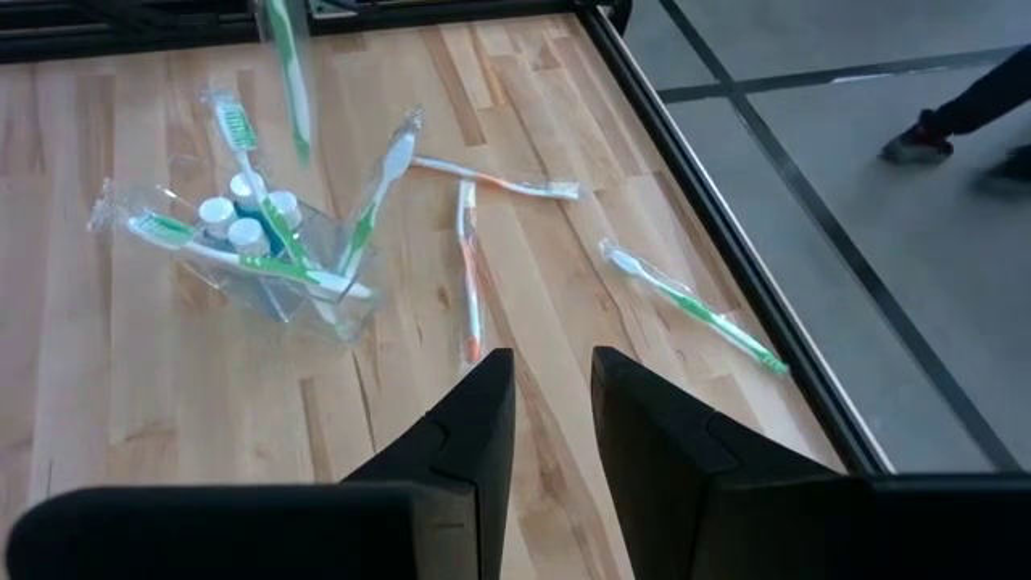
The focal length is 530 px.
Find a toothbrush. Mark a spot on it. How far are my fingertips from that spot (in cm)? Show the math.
Where the fingertips would meet: at (562, 376), depth ~ 10.9 cm
Toothbrush: at (667, 287), depth ~ 47.9 cm
Ahead = object depth - fingertip depth = 47.9 - 10.9 = 37.0 cm
Right of the fingertips ~ 13.1 cm
Down from the fingertips ~ -1.8 cm
Total distance = sqrt(ahead**2 + right**2 + down**2) = sqrt(37.0**2 + 13.1**2 + (-1.8)**2) = 39.3 cm
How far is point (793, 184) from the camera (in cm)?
178.1
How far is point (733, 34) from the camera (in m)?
2.161
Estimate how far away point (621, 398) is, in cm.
9.3
